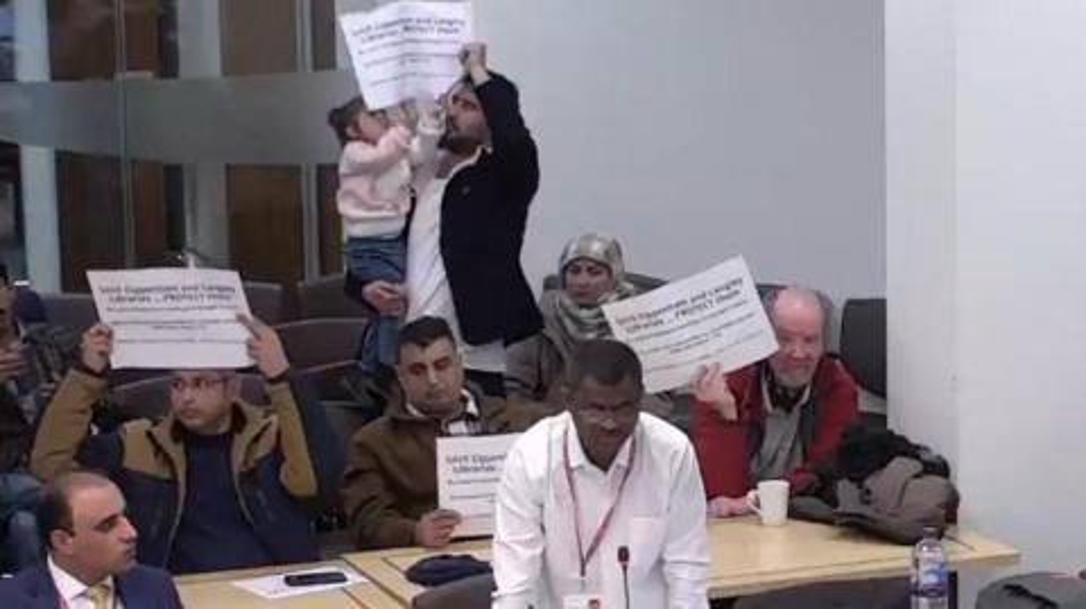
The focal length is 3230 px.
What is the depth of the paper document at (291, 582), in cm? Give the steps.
Edges: (232, 584), (365, 579)
Physical span ~ 32.2 cm
Span in pixels = sqrt((365 - 232)**2 + (584 - 579)**2) = 133 px
Depth = focal length * physical span / span in pixels = 3230 * 32.2 / 133 = 782.0 cm
